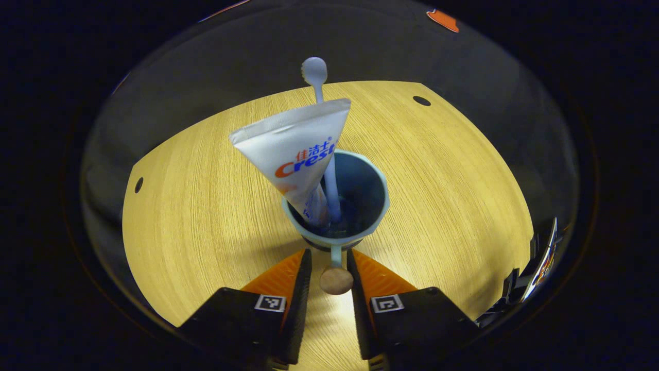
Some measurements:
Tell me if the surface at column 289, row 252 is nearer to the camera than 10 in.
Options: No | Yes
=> Yes
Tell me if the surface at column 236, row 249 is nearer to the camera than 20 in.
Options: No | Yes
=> Yes
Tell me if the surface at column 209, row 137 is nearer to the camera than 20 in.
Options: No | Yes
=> Yes
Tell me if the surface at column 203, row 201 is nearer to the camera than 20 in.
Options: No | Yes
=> Yes
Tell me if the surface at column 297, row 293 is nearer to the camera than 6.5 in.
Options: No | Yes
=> Yes
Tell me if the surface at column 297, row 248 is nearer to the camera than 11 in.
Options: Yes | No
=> Yes
